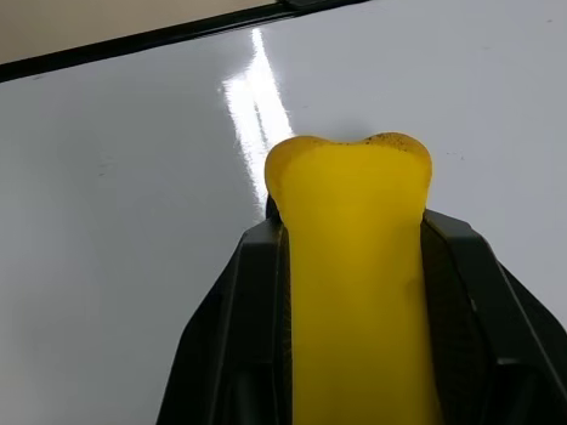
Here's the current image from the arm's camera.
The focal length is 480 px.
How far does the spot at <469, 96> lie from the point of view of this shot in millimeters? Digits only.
125
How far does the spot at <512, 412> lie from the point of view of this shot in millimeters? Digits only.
64
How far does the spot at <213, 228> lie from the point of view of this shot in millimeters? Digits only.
116
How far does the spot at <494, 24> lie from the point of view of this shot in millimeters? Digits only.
129
